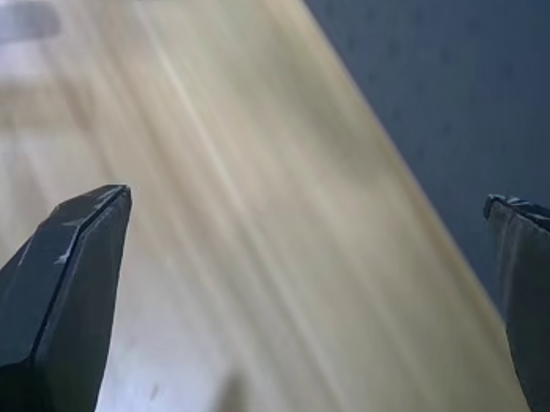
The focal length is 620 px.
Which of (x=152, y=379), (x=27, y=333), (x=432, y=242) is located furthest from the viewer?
(x=432, y=242)

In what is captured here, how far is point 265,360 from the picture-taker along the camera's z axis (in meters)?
0.261

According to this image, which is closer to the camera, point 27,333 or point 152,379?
point 27,333

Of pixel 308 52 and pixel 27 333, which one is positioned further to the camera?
pixel 308 52

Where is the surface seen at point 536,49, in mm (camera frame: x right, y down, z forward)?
(105, -63, 248)

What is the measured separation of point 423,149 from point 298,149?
64 mm

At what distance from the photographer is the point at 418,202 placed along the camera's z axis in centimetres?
32.3

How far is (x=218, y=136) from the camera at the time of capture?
30.3 centimetres

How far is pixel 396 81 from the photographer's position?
0.317 m

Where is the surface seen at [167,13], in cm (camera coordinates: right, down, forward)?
(-5.7, -10.3, 32.7)

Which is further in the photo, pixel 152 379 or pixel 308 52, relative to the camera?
pixel 308 52

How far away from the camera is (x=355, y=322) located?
0.281 metres

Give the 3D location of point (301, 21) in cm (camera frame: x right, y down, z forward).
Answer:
(1.5, -10.7, 35.5)

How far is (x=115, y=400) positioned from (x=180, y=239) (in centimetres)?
7.2

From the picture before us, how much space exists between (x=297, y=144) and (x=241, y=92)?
0.040 meters

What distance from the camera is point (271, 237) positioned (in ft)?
0.945

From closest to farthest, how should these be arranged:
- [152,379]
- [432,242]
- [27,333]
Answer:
[27,333] → [152,379] → [432,242]

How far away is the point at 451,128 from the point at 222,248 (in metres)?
0.123

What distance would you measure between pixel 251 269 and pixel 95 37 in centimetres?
14.1

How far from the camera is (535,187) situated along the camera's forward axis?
10.66 inches

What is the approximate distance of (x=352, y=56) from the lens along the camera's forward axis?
1.110 ft

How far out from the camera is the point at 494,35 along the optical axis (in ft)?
0.857

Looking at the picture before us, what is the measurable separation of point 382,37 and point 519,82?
8.1 cm
